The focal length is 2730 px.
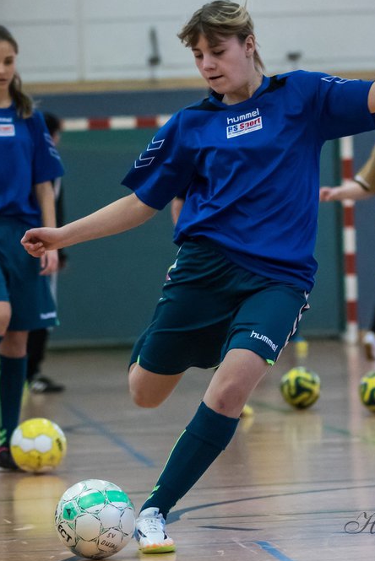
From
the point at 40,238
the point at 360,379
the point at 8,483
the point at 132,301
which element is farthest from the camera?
the point at 132,301

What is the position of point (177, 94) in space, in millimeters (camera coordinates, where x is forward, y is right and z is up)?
(27364, -98, 1872)

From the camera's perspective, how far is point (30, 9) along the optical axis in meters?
27.8

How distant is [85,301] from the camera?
1036 inches

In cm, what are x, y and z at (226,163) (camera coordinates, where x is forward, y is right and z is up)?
(793, 11, 34)

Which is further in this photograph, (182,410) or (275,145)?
(182,410)

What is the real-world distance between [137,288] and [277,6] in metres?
3.79

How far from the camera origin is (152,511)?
7748 millimetres

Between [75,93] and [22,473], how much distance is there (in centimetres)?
1603

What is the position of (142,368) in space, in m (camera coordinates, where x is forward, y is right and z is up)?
(8.17, -0.14, -0.26)

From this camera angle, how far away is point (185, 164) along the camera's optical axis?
8147mm

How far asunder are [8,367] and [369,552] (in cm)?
453

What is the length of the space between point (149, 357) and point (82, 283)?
18.2 meters

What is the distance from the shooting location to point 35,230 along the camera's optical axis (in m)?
7.69

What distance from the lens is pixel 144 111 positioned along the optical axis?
27.2 m

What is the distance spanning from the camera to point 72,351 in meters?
26.6

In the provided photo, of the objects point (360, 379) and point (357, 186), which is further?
point (360, 379)

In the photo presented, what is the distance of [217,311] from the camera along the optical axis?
7935 millimetres

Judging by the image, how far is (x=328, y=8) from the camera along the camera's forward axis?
28.2 meters

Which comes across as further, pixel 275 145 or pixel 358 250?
pixel 358 250

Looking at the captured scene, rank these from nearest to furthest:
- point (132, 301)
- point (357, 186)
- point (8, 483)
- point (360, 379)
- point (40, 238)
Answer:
point (40, 238), point (8, 483), point (357, 186), point (360, 379), point (132, 301)

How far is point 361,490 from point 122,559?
215 centimetres

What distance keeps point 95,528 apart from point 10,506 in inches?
81.8
